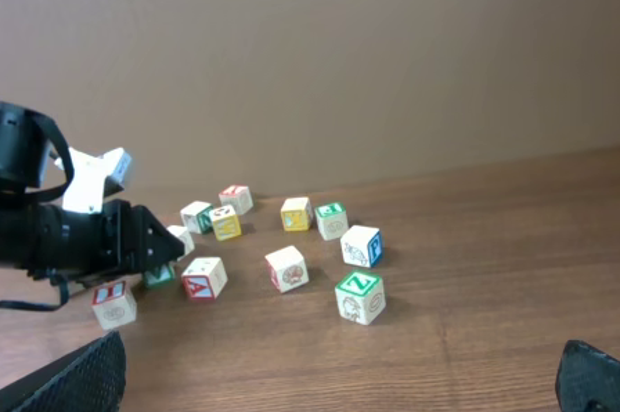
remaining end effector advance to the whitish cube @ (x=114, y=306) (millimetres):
260
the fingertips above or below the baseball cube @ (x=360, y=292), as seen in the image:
below
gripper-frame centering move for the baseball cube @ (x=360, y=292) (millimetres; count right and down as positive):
[14, 153]
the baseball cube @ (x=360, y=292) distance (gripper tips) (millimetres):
277
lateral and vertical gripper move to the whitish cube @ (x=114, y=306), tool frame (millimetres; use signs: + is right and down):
[-212, 192]
